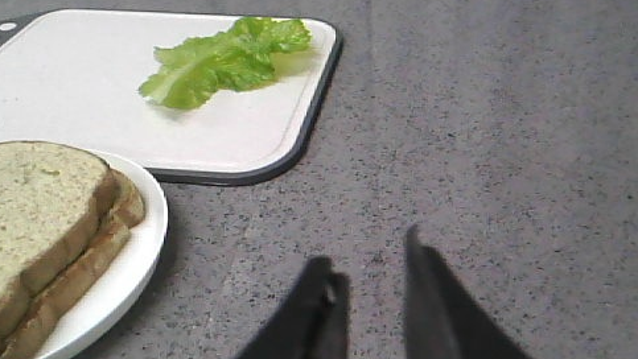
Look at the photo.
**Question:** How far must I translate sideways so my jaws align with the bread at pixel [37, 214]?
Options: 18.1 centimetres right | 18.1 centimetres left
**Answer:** 18.1 centimetres left

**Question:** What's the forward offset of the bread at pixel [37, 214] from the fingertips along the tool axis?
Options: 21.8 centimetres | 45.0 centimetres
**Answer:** 21.8 centimetres

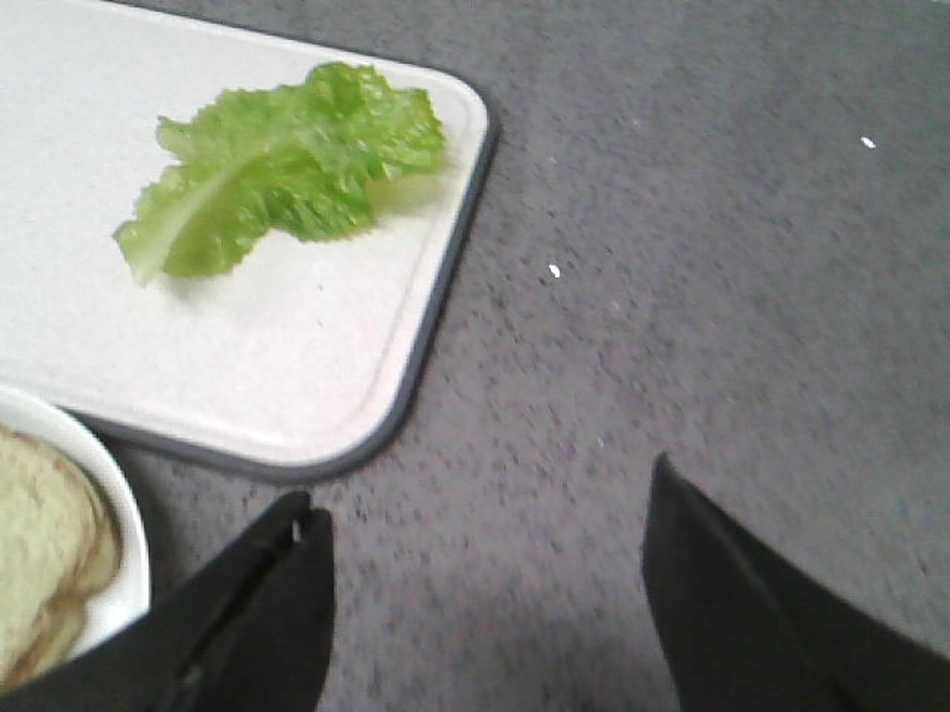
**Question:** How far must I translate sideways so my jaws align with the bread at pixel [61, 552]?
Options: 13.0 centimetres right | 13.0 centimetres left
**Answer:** 13.0 centimetres left

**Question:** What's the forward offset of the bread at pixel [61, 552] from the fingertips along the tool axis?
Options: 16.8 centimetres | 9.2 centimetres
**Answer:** 9.2 centimetres

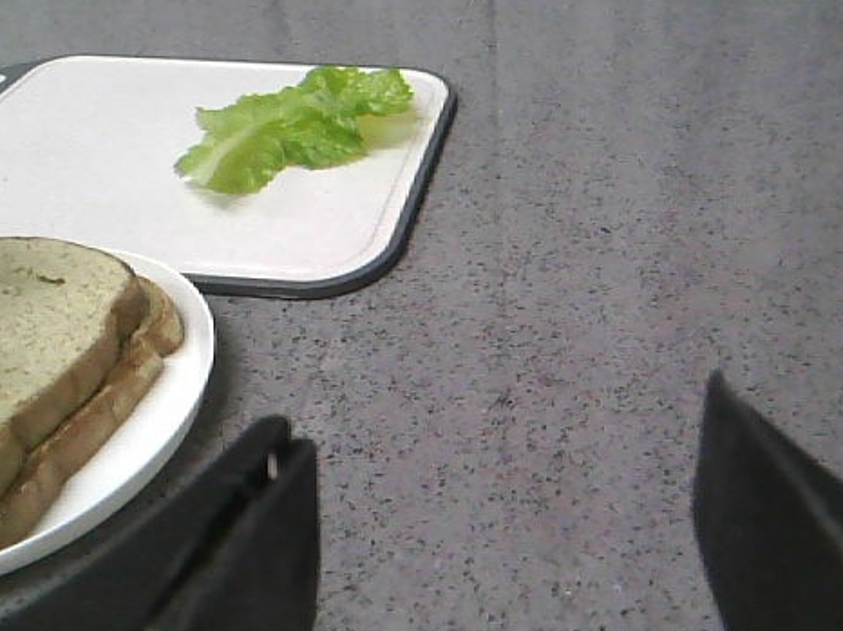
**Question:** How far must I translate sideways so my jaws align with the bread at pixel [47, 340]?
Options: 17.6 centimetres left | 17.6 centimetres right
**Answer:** 17.6 centimetres left

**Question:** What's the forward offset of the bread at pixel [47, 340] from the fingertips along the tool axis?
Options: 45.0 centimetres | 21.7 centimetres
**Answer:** 21.7 centimetres

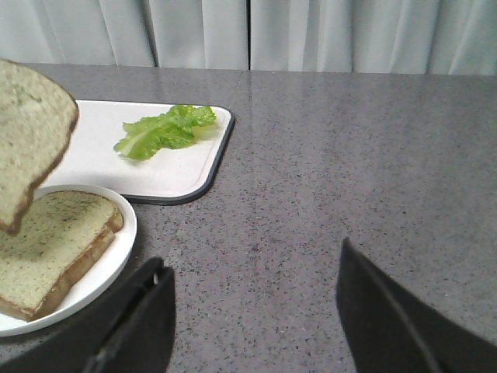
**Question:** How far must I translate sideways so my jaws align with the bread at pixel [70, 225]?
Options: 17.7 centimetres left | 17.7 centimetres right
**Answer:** 17.7 centimetres left

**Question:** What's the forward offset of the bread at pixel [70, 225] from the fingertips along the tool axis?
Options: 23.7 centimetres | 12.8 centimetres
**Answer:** 23.7 centimetres

